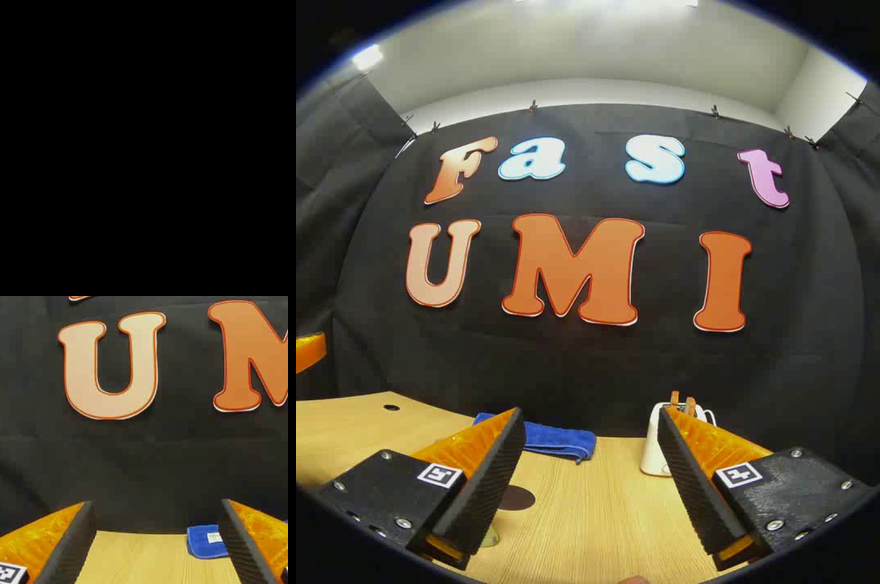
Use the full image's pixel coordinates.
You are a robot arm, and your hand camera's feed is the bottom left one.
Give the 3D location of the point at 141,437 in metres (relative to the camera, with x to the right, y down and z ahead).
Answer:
(-0.007, -0.007, 0.691)

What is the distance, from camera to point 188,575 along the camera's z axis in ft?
1.657

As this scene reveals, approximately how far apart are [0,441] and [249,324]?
79.6 centimetres

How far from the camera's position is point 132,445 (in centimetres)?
69.9

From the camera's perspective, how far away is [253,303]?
56.7cm

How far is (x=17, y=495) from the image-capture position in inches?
29.43

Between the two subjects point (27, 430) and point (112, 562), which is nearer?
point (112, 562)

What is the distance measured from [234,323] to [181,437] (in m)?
0.363

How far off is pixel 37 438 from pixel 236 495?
22.73 inches

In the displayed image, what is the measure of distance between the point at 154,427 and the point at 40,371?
37.6 cm

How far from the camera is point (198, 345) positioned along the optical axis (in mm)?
625

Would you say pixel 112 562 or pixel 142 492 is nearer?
pixel 112 562

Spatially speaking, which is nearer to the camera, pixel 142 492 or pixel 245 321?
pixel 245 321

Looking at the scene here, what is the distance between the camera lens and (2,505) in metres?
0.742

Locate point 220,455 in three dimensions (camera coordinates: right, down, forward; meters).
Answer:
(0.193, 0.050, 0.660)

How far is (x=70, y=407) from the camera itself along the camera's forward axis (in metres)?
0.708

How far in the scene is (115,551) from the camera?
25.11 inches

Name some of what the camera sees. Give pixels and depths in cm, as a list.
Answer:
- blue cloth (205,541): 62.5 cm
